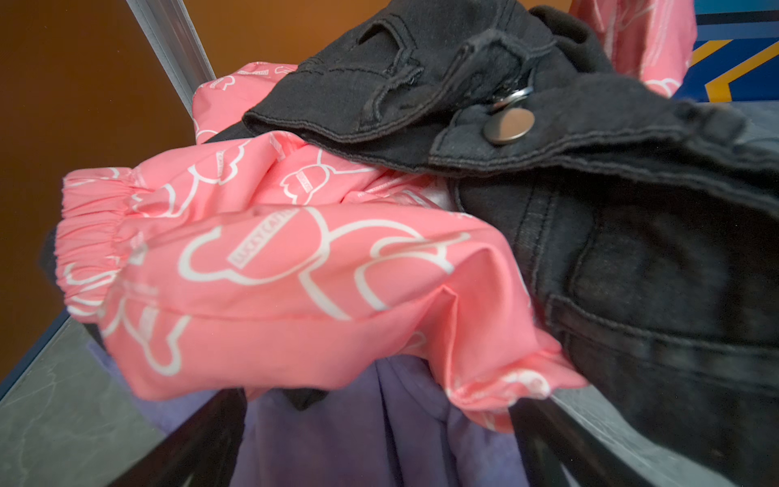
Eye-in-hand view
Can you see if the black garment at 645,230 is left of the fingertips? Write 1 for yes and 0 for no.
0
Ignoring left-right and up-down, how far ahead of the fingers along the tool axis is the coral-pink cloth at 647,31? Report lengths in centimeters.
12.0 cm.
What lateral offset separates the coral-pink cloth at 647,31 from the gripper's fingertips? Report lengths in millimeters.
Right: 150 mm.
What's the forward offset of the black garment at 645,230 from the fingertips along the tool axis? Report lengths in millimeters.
18 mm.
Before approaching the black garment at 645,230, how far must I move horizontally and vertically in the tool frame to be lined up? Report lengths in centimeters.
Right: 8.7 cm, then up: 5.0 cm.
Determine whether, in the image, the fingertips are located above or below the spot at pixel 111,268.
Below.
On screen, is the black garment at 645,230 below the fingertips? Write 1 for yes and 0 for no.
0.
